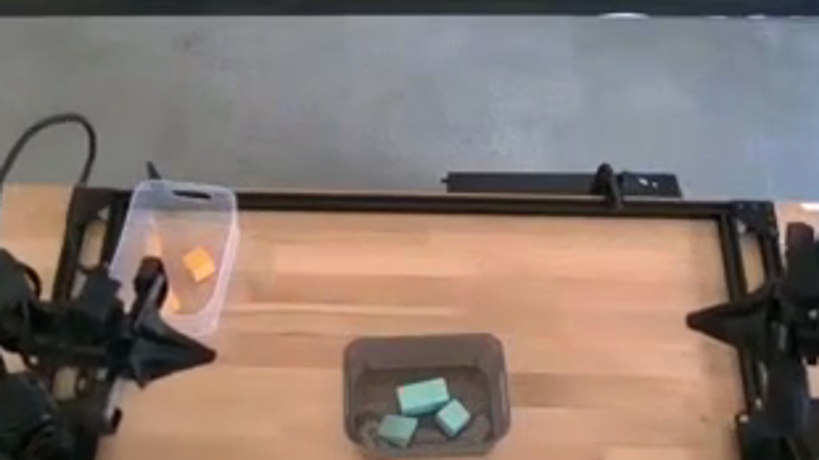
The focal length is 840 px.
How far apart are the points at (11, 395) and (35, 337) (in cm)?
15.0
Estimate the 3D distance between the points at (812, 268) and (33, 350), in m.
0.694
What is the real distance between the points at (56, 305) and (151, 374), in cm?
11.3
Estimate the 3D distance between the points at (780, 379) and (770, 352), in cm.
4.7
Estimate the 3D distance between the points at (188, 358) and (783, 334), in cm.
53.5
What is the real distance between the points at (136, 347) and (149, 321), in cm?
3.3
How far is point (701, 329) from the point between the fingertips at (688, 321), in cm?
1.5
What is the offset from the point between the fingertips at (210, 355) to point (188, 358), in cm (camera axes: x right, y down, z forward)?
-1.9, 0.2, -0.6
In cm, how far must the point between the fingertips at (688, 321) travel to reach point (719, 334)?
3.1
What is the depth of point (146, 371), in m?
0.826
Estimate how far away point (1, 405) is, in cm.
90.8
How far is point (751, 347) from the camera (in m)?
0.718
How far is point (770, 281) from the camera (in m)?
0.704
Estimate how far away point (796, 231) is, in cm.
71.5
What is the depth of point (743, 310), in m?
0.716
